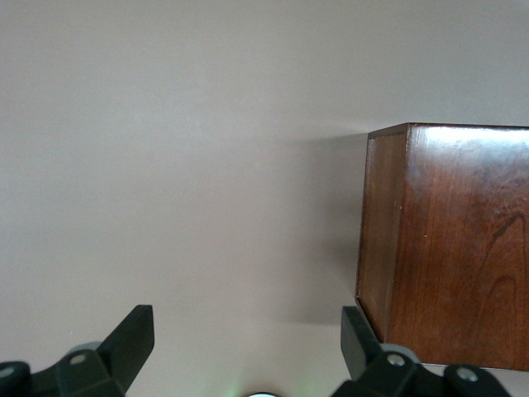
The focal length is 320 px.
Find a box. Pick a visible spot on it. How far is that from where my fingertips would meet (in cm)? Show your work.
Where the fingertips would meet: pixel (246, 323), depth ≈ 16.4 cm
Box: pixel (463, 248), depth ≈ 43.5 cm
Ahead = object depth − fingertip depth = 43.5 − 16.4 = 27.1 cm
Right of the fingertips ≈ 27.9 cm
Down from the fingertips ≈ 0.1 cm
Total distance = √(ahead² + right² + down²) = √(27.1² + 27.9² + 0.1²) = 38.9 cm
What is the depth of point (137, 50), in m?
0.631
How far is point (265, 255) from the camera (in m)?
0.675
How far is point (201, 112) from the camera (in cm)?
64.1
